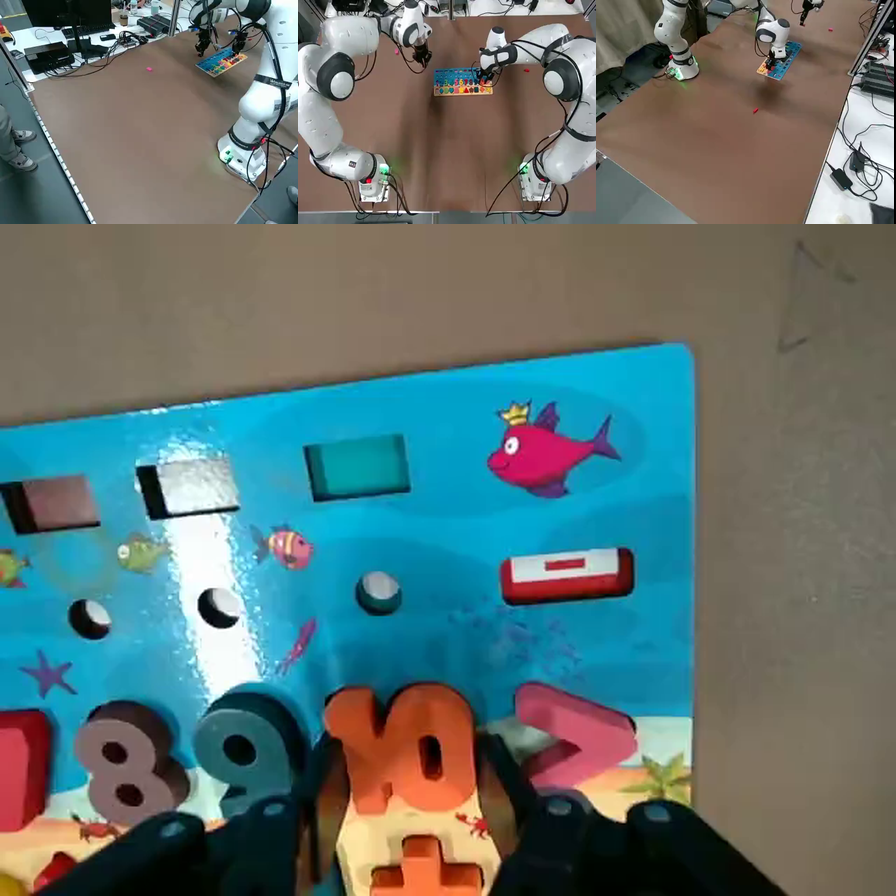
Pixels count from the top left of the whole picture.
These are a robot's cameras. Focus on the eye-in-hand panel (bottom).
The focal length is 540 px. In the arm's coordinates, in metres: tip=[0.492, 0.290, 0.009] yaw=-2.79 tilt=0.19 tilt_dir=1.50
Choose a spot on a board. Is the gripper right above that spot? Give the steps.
Board: at (421, 421)
Spot straight below the gripper: (419, 751)
Offset right in the picture ≈ 0.003 m
Offset up in the picture ≈ 0.092 m
Picture right, in the arm's axes = (cos(yaw), sin(yaw)) = (cos(-2.79), sin(-2.79)) = (-0.939, -0.344)
Picture up, in the arm's axes = (-sin(yaw), cos(yaw)) = (0.344, -0.939)
Move = offset right × picture right + offset up × picture up = 0.003 × (-0.939, -0.344) + 0.092 × (0.344, -0.939) = (0.029, -0.087) m
Goal = tip + move = (0.492, 0.290) + (0.029, -0.087) = (0.521, 0.203) m
Length of the move = √(0.029² + (-0.087)²) = 0.092 m
Lined up (within 0.02 m)? 0.092 ≥ 0.02, so no
